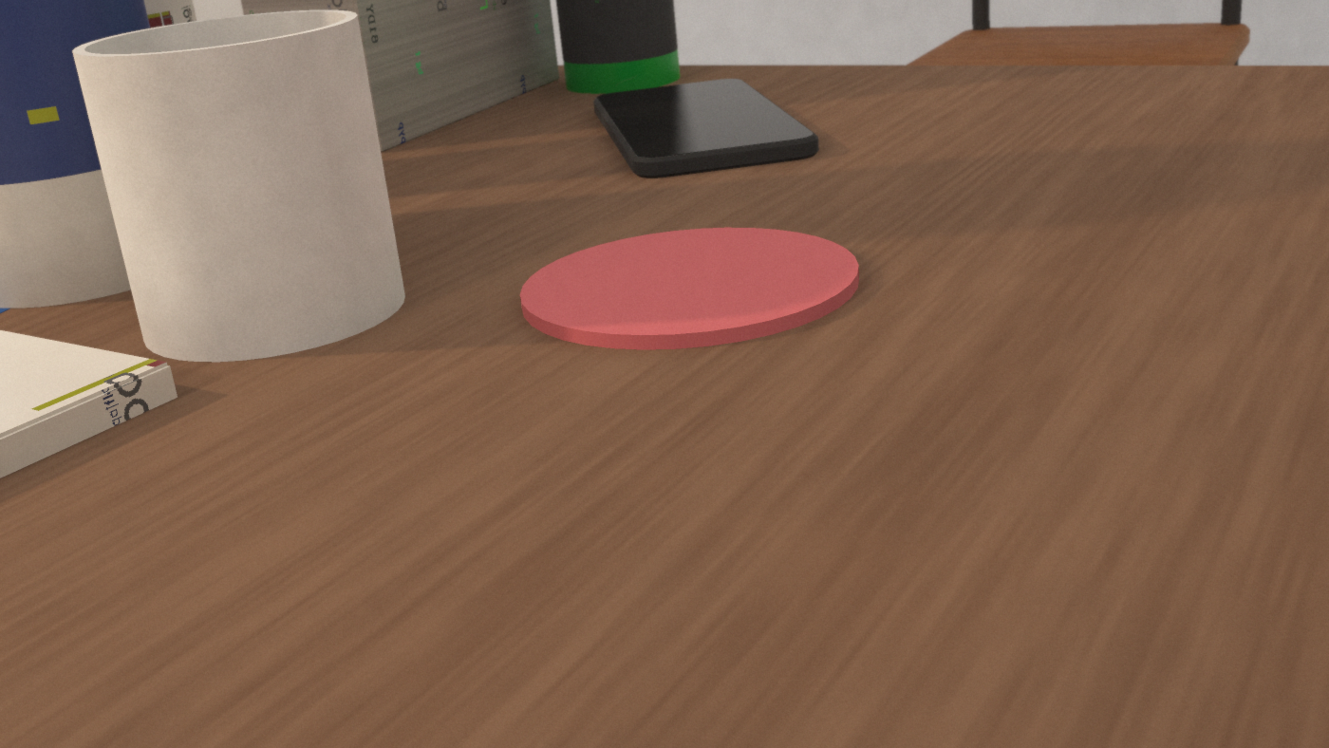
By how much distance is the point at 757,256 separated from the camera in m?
0.41

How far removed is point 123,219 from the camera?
1.229ft

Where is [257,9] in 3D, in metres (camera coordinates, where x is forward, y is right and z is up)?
(0.618, -0.181, 0.163)

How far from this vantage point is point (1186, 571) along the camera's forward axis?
9.17 inches

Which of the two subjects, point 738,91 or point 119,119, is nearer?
point 119,119

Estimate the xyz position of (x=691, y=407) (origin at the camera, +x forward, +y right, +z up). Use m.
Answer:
(0.318, 0.006, -0.008)

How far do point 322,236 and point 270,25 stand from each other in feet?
0.27

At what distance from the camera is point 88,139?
432 mm

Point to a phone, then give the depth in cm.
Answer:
(701, 128), 56.5 cm

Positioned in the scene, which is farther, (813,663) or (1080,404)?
(1080,404)

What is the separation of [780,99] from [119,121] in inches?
14.06

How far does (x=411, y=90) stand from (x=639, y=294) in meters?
0.29

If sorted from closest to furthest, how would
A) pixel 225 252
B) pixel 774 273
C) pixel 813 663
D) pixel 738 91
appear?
pixel 813 663, pixel 225 252, pixel 774 273, pixel 738 91

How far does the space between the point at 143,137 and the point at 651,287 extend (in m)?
0.14

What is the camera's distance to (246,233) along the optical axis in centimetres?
36.5

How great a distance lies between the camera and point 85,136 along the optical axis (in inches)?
16.97

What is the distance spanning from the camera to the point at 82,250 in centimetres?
43.9

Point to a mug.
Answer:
(245, 182)

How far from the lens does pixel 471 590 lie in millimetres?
249
